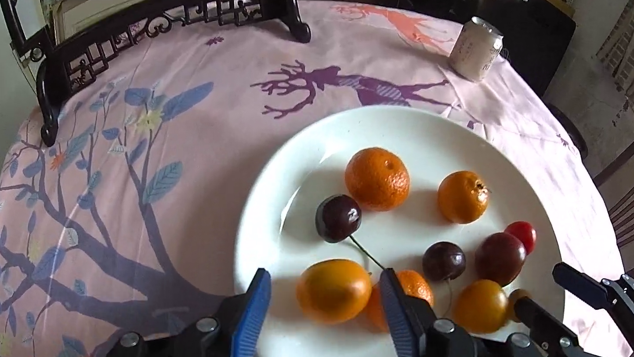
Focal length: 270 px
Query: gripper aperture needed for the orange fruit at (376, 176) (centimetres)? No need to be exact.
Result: 4 cm
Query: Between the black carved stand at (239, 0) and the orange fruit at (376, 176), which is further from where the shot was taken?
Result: The black carved stand
